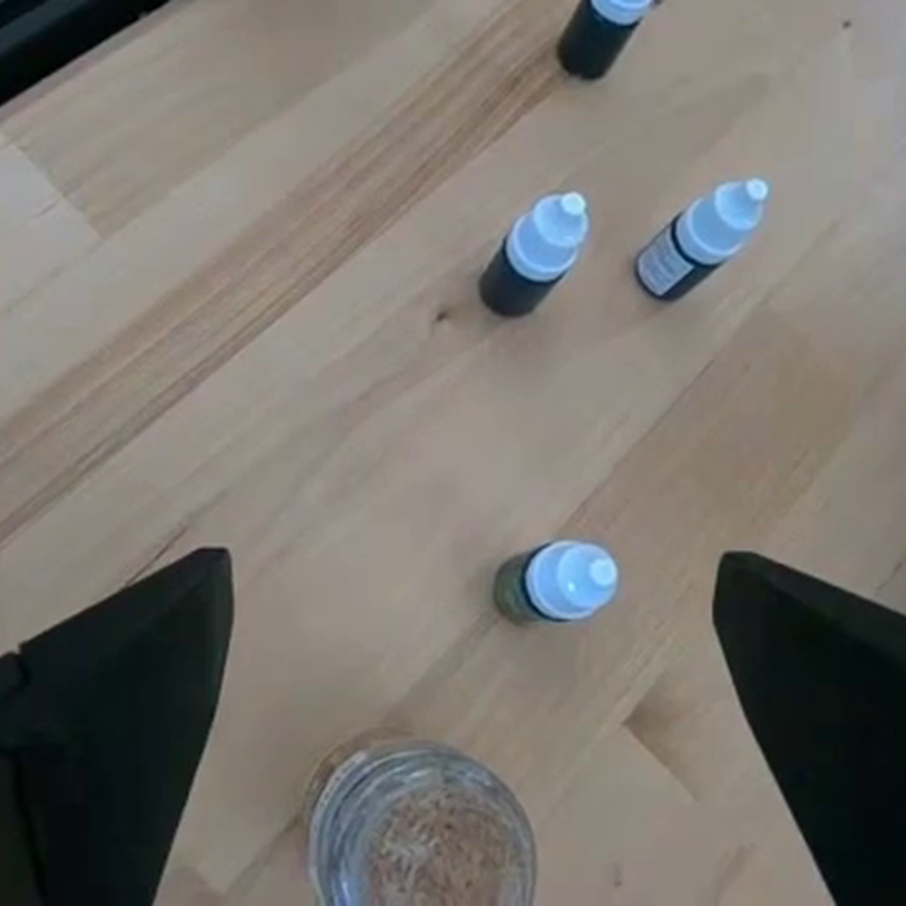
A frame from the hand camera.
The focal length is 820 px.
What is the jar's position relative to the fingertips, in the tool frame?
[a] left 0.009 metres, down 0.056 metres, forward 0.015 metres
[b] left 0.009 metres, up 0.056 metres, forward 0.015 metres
a

